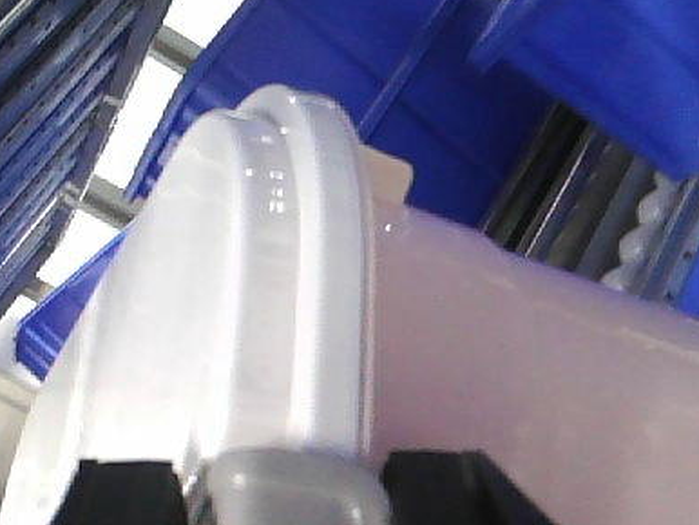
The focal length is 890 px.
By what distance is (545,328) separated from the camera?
155 mm

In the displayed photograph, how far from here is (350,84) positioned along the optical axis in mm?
864

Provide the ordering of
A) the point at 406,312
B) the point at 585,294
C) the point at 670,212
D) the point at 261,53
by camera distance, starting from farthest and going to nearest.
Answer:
the point at 261,53, the point at 670,212, the point at 585,294, the point at 406,312

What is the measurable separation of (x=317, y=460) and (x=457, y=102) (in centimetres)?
79.9

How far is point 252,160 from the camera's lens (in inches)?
4.79

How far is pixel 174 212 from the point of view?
16.1cm

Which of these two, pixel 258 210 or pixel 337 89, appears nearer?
pixel 258 210

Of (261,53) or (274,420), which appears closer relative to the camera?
(274,420)

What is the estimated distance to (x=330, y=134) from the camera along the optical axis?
0.12 metres

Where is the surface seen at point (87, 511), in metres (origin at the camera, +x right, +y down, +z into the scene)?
(-0.028, 0.026, 0.093)

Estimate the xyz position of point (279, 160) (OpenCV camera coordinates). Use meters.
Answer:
(-0.010, -0.014, 0.122)

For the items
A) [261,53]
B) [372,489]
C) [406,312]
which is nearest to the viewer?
[372,489]

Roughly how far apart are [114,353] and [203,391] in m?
0.07

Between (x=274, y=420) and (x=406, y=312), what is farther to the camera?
(x=406, y=312)

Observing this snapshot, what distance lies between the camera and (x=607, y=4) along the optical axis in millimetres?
497

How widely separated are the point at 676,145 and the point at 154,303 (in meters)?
0.47

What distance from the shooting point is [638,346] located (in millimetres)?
161

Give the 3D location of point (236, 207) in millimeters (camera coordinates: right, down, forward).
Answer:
(-15, -7, 118)

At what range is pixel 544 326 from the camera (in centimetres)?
15.5

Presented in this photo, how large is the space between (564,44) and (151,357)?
1.434ft

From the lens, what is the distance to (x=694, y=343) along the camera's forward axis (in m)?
0.17

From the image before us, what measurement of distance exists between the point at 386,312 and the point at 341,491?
42mm

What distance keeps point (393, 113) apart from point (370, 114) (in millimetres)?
23
